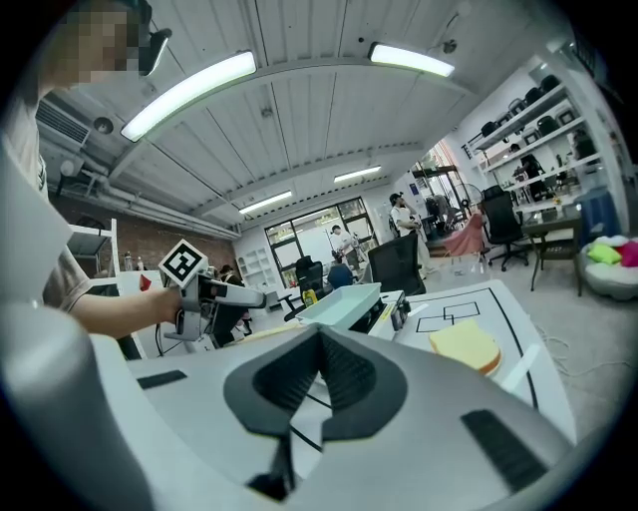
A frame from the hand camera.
From the viewpoint of this photo, the pan at x=345, y=303 is 0.45 meters away.
Relative to the camera, the spot at pixel x=414, y=191 sits at a depth of 4.14 meters.
The photo places the spot at pixel x=365, y=231 at a depth of 4.20 meters.
The distance between the lens and the spot at pixel x=261, y=229 is 4.20 meters.
In this image, the depth of the spot at pixel x=452, y=256 is roughly 2.01 meters.
The photo places the spot at pixel x=262, y=155 at a depth of 2.09 meters.
